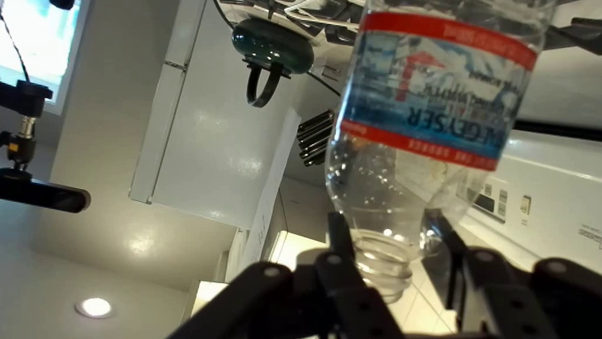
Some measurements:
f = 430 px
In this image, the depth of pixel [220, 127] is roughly 173 cm.
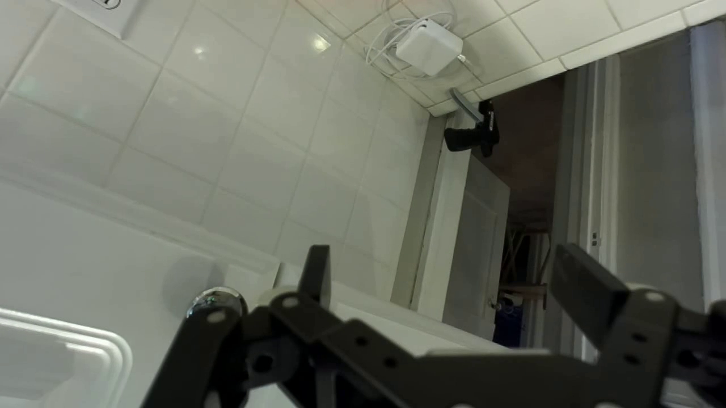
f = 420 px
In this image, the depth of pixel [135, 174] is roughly 48 cm.
